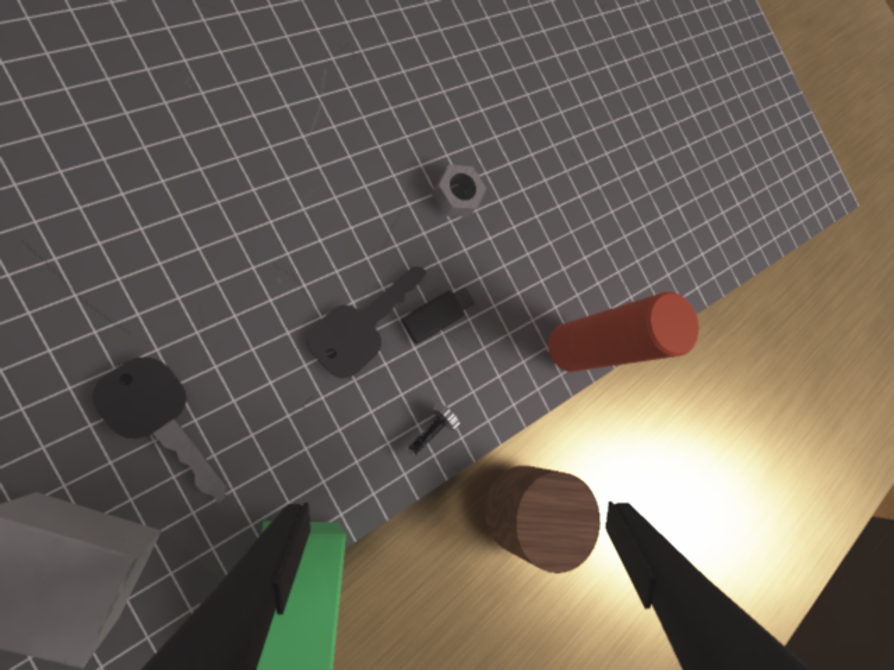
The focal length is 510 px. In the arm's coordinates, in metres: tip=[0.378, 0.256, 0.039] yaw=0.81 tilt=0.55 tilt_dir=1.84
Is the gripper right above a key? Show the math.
Key: at (358, 328)
Going straight down, the gripper lands at: (413, 492)
Error right in the picture ≈ -0.024 m
Error up in the picture ≈ 0.064 m
Picture right, in the arm's axes = (cos(yaw), sin(yaw)) = (cos(0.81), sin(0.81)) = (0.689, 0.724)
Picture up, in the arm's axes = (-sin(yaw), cos(yaw)) = (-0.724, 0.689)
Move = error right × picture right + error up × picture up = -0.024 × (0.689, 0.724) + 0.064 × (-0.724, 0.689) = (-0.063, 0.027) m
Target = tip + move = (0.378, 0.256) + (-0.063, 0.027) = (0.315, 0.283) m
Length of the move = √((-0.063)² + 0.027²) = 0.069 m
Lined up (within 0.02 m)? 0.069 ≥ 0.02, so no
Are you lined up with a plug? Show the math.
Plug: at (436, 314)
Going straight down, the gripper lands at: (413, 492)
Error right in the picture ≈ 0.007 m
Error up in the picture ≈ 0.072 m
Picture right, in the arm's axes = (cos(yaw), sin(yaw)) = (cos(0.81), sin(0.81)) = (0.689, 0.724)
Picture up, in the arm's axes = (-sin(yaw), cos(yaw)) = (-0.724, 0.689)
Move = error right × picture right + error up × picture up = 0.007 × (0.689, 0.724) + 0.072 × (-0.724, 0.689) = (-0.047, 0.055) m
Target = tip + move = (0.378, 0.256) + (-0.047, 0.055) = (0.331, 0.311) m
Length of the move = √((-0.047)² + 0.055²) = 0.072 m
Lined up (within 0.02 m)? 0.072 ≥ 0.02, so no
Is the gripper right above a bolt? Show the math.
Bolt: at (435, 429)
Going straight down, the gripper lands at: (413, 492)
Error right in the picture ≈ 0.006 m
Error up in the picture ≈ 0.025 m
Picture right, in the arm's axes = (cos(yaw), sin(yaw)) = (cos(0.81), sin(0.81)) = (0.689, 0.724)
Picture up, in the arm's axes = (-sin(yaw), cos(yaw)) = (-0.724, 0.689)
Move = error right × picture right + error up × picture up = 0.006 × (0.689, 0.724) + 0.025 × (-0.724, 0.689) = (-0.014, 0.022) m
Target = tip + move = (0.378, 0.256) + (-0.014, 0.022) = (0.364, 0.278) m
Length of the move = √((-0.014)² + 0.022²) = 0.026 m
Lined up (within 0.02 m)? 0.026 ≥ 0.02, so no
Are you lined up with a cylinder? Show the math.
Cylinder: at (544, 517)
Going straight down, the gripper lands at: (413, 492)
Error right in the picture ≈ 0.044 m
Error up in the picture ≈ -0.007 m
Picture right, in the arm's axes = (cos(yaw), sin(yaw)) = (cos(0.81), sin(0.81)) = (0.689, 0.724)
Picture up, in the arm's axes = (-sin(yaw), cos(yaw)) = (-0.724, 0.689)
Move = error right × picture right + error up × picture up = 0.044 × (0.689, 0.724) + (-0.007) × (-0.724, 0.689) = (0.035, 0.027) m
Target = tip + move = (0.378, 0.256) + (0.035, 0.027) = (0.413, 0.283) m
Length of the move = √(0.035² + 0.027²) = 0.044 m
Lined up (within 0.02 m)? 0.044 ≥ 0.02, so no
